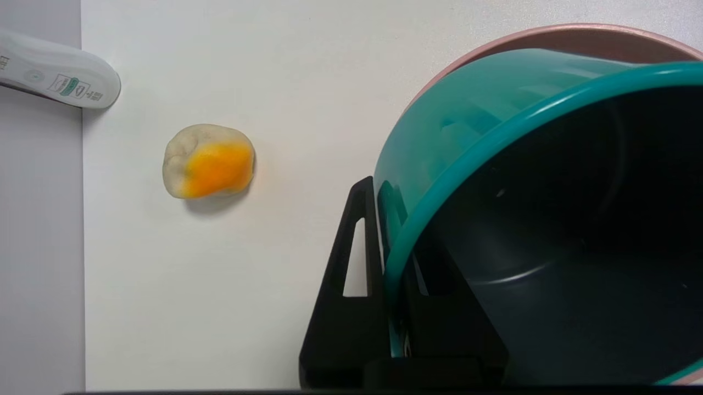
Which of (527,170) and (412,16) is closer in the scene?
(527,170)

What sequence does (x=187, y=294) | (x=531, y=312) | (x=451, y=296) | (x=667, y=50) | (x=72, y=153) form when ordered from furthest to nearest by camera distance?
1. (x=72, y=153)
2. (x=187, y=294)
3. (x=667, y=50)
4. (x=531, y=312)
5. (x=451, y=296)

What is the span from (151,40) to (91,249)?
0.646ft

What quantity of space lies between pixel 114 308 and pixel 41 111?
183mm

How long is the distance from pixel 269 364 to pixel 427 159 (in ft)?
0.804

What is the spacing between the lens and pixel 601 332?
102mm

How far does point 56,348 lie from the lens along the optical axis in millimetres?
299

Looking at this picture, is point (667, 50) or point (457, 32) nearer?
point (667, 50)

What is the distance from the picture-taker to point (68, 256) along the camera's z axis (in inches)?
12.34

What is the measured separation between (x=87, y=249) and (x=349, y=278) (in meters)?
0.254

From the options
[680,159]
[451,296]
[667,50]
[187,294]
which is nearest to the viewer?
[451,296]

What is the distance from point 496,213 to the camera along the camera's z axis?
0.124 metres

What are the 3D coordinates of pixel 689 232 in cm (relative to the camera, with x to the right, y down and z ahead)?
(9.2, 0.9, 9.5)

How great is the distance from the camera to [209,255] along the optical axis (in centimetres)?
27.9

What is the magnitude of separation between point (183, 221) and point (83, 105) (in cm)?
13.9

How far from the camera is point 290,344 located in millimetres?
255

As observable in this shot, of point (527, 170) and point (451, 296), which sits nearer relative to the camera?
point (451, 296)

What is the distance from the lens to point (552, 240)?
123mm

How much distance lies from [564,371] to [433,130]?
0.081 metres

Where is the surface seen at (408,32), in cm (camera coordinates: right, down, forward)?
(3.8, -11.1, 23.4)

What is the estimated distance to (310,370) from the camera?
4.7 centimetres

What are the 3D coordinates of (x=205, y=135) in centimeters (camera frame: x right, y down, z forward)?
(-9.7, -4.3, 23.5)

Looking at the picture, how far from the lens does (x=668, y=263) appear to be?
98 mm
